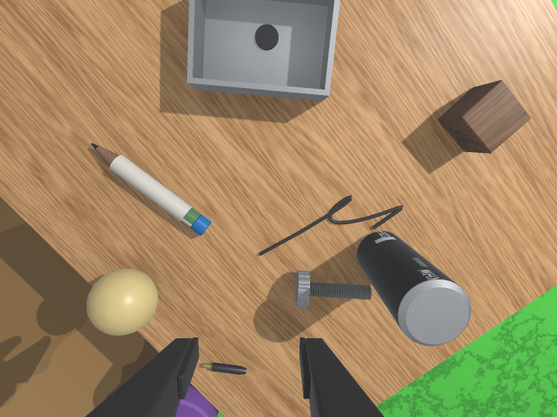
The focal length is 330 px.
the can forward separation from the jaw tips along the tool axis:
0.107 m
jaw alignment to the tray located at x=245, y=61:
Left: 0.020 m, up: 0.147 m
remaining stroke from the jaw tips to the coin:
0.235 m
